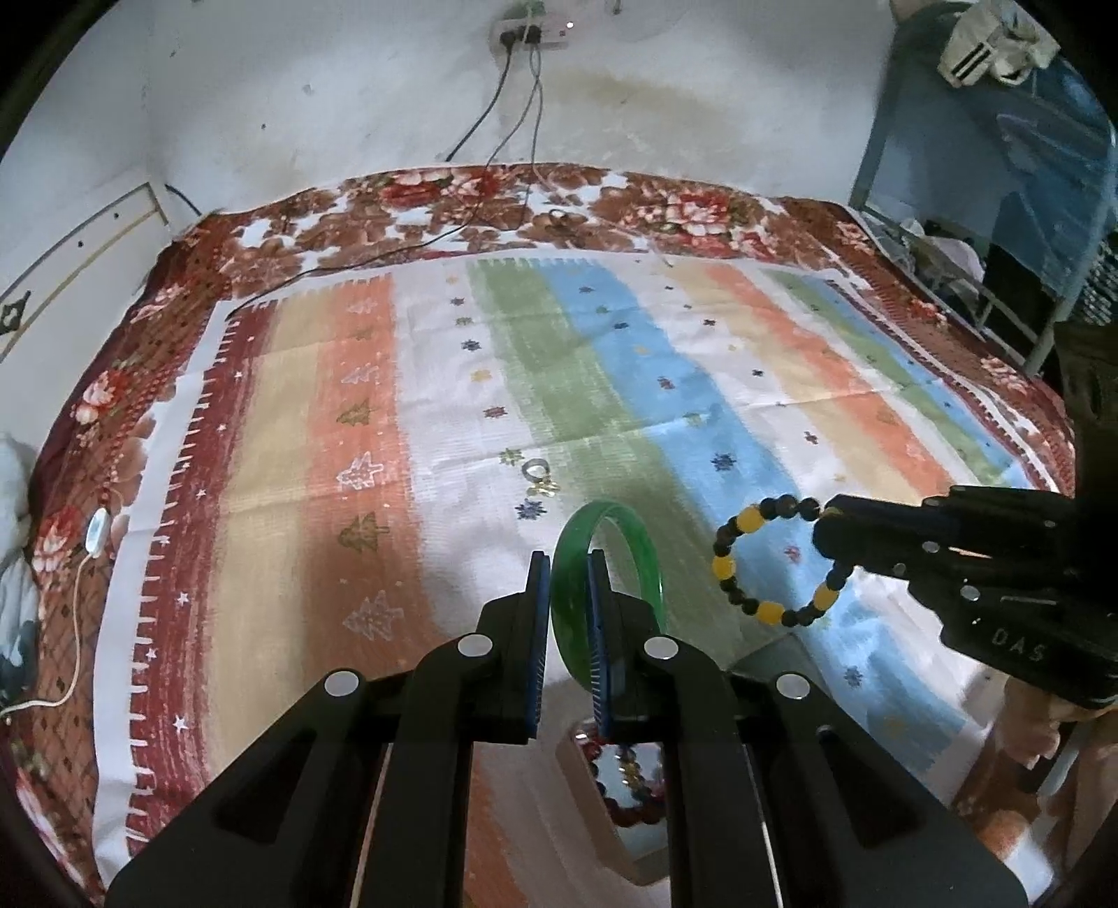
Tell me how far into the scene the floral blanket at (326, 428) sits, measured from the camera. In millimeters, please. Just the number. 367
